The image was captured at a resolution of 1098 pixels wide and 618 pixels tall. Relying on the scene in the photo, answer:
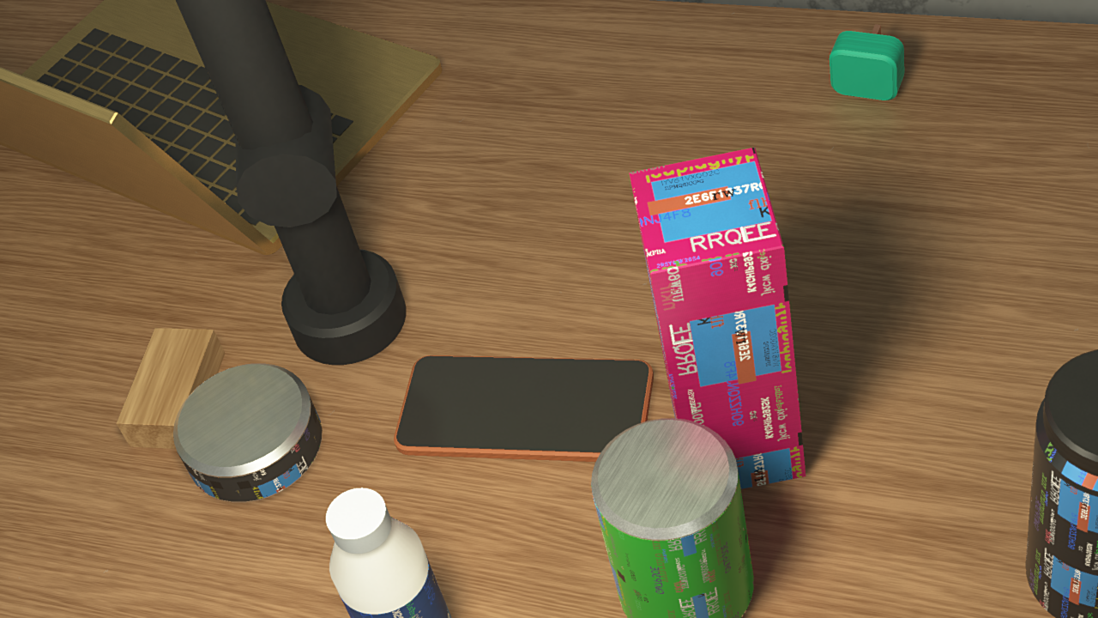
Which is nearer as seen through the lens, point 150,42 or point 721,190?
point 721,190

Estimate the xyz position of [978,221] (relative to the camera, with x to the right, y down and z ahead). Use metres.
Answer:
(0.269, -0.055, 1.082)

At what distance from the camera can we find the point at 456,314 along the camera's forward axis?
1.10 meters

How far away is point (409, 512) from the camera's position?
3.308 feet

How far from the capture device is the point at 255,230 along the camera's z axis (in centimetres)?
114.0

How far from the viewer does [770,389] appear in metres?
0.92

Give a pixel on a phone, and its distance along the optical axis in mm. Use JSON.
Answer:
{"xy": [521, 406], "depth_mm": 1036}

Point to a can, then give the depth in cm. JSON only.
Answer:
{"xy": [248, 433], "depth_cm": 102.3}

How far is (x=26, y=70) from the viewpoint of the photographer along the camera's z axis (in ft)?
4.36

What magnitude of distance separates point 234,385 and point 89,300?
0.581 ft

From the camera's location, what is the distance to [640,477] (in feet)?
2.83

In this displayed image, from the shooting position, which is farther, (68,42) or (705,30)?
(68,42)

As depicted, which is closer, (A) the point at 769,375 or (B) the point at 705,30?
(A) the point at 769,375

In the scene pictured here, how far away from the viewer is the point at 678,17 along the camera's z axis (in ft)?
4.13

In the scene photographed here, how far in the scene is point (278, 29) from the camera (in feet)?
4.29

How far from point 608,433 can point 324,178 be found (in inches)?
8.72

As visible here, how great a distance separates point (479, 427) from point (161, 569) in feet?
0.67

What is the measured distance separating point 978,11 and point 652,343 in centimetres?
47.4

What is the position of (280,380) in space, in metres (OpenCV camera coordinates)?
(-0.163, 0.043, 1.045)
